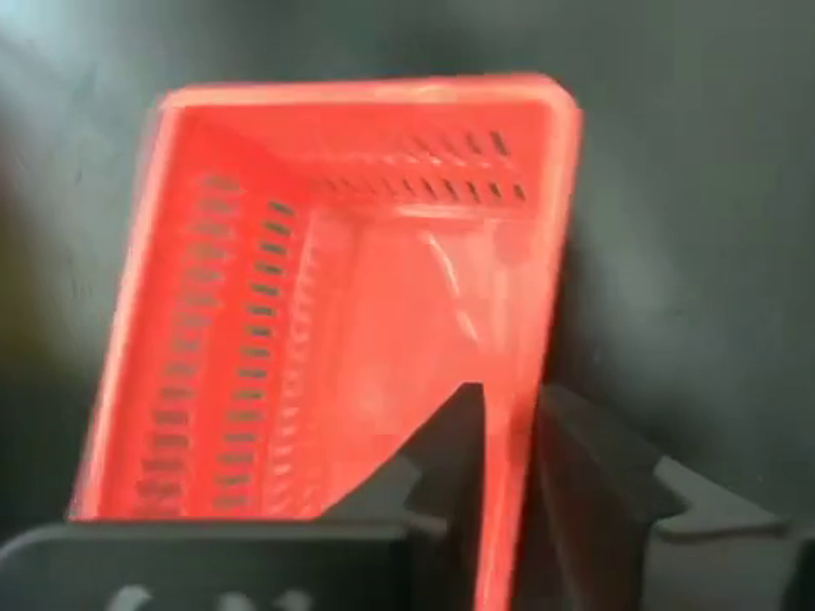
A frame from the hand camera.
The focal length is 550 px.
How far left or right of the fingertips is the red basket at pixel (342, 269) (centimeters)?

left: 5.2 cm

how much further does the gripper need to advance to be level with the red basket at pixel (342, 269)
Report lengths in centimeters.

8.8 cm

